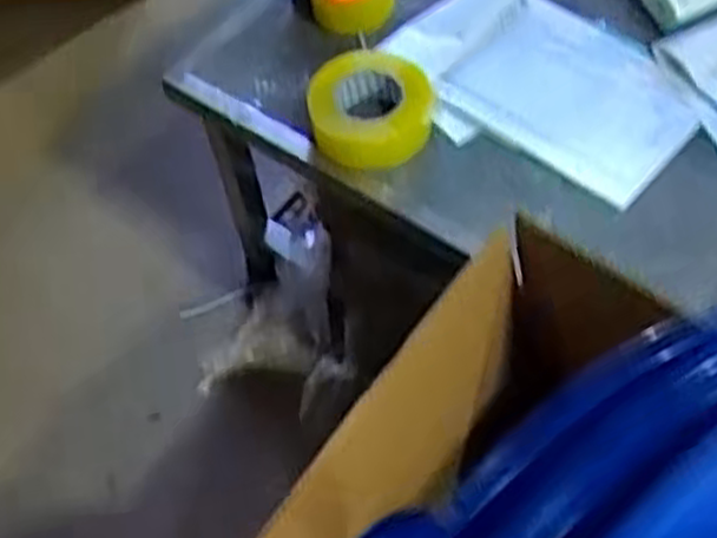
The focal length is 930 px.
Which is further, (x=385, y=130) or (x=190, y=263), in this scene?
(x=190, y=263)

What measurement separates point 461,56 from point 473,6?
2.68 inches

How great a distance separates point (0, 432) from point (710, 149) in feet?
3.745

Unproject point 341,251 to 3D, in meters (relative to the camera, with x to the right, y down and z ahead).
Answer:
(-0.025, -0.025, 1.341)

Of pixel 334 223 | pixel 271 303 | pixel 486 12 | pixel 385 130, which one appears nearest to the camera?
pixel 385 130

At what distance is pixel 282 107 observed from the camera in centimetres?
114.2

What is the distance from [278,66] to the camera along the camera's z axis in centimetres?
119.0

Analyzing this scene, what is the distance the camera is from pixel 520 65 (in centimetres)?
109.6

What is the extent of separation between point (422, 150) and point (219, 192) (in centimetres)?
47.7

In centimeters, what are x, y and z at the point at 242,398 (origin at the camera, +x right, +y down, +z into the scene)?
(-18.4, 20.4, 146.8)

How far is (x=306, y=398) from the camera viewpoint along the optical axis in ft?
4.635

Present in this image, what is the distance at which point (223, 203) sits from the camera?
144.8cm

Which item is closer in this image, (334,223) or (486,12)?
(486,12)

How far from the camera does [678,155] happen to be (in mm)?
1010

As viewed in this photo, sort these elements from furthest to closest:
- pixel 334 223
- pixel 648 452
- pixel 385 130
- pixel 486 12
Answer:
pixel 334 223 → pixel 486 12 → pixel 385 130 → pixel 648 452

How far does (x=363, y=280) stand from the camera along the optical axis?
53.33 inches

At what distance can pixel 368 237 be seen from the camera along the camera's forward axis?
1.310m

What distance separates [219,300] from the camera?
58.23 inches

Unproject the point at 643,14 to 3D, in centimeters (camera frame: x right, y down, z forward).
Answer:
(34.0, -30.3, 110.1)

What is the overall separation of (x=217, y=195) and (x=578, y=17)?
0.614 meters

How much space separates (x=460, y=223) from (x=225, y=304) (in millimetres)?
555

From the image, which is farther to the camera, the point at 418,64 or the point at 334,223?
the point at 334,223

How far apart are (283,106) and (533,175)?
1.062 ft
